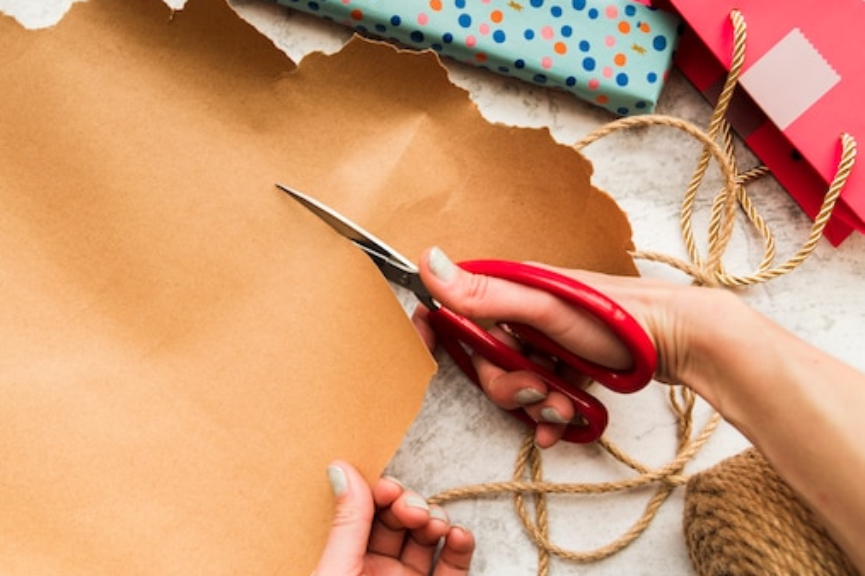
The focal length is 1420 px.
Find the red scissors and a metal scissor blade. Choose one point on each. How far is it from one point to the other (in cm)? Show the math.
Red scissors: pixel (538, 341), depth ≈ 70.8 cm
Metal scissor blade: pixel (369, 247), depth ≈ 70.7 cm
Gap in the image plane ≈ 9.6 cm
Depth gap = 70.8 - 70.7 = 0.1 cm
Distance = √(gap in the image plane² + depth gap²) = √(9.6² + 0.1²) = 9.6 cm
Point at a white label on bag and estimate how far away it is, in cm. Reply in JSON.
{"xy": [789, 79], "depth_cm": 73.7}
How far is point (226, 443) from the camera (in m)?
0.730
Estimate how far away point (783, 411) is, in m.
0.674
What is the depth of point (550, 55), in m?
0.749
